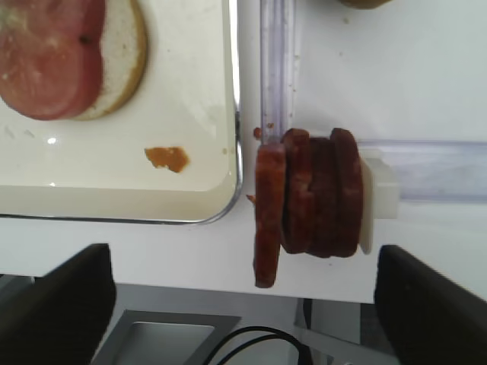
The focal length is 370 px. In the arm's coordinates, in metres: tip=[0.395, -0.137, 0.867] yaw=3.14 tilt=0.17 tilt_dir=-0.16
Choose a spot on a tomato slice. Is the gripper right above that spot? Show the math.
Tomato slice: at (51, 62)
Spot straight below the gripper: (253, 241)
Error right in the image ≈ -0.110 m
Error up in the image ≈ 0.057 m
Image right, in the arm's axes = (cos(yaw), sin(yaw)) = (cos(3.14), sin(3.14)) = (-1.000, 0.002)
Image up, in the arm's axes = (-sin(yaw), cos(yaw)) = (-0.002, -1.000)
Move = error right · image right + error up · image up = -0.110 · (-1.000, 0.002) + 0.057 · (-0.002, -1.000) = (0.110, -0.057) m
Target = tip + move = (0.395, -0.137) + (0.110, -0.057) = (0.505, -0.194) m
Length of the move = √(0.110² + (-0.057)²) = 0.124 m
Lined up (within 0.02 m)? 0.124 ≥ 0.02, so no
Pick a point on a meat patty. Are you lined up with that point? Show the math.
Meat patty: at (271, 155)
Spot straight below the gripper: (253, 241)
Error right in the image ≈ 0.003 m
Error up in the image ≈ 0.026 m
Image right, in the arm's axes = (cos(yaw), sin(yaw)) = (cos(3.14), sin(3.14)) = (-1.000, 0.002)
Image up, in the arm's axes = (-sin(yaw), cos(yaw)) = (-0.002, -1.000)
Move = error right · image right + error up · image up = 0.003 · (-1.000, 0.002) + 0.026 · (-0.002, -1.000) = (-0.003, -0.026) m
Target = tip + move = (0.395, -0.137) + (-0.003, -0.026) = (0.392, -0.163) m
Length of the move = √((-0.003)² + (-0.026)²) = 0.026 m
Lined up (within 0.02 m)? 0.026 ≥ 0.02, so no
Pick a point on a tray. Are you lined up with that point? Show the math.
Tray: at (66, 169)
Spot straight below the gripper: (253, 241)
Error right in the image ≈ -0.128 m
Error up in the image ≈ -0.008 m (as if seen from straight overhead; perspective puts the point's pixel above the landing spot)
Image right, in the arm's axes = (cos(yaw), sin(yaw)) = (cos(3.14), sin(3.14)) = (-1.000, 0.002)
Image up, in the arm's axes = (-sin(yaw), cos(yaw)) = (-0.002, -1.000)
Move = error right · image right + error up · image up = -0.128 · (-1.000, 0.002) + (-0.008) · (-0.002, -1.000) = (0.128, 0.008) m
Target = tip + move = (0.395, -0.137) + (0.128, 0.008) = (0.523, -0.129) m
Length of the move = √(0.128² + 0.008²) = 0.128 m
Lined up (within 0.02 m)? 0.128 ≥ 0.02, so no
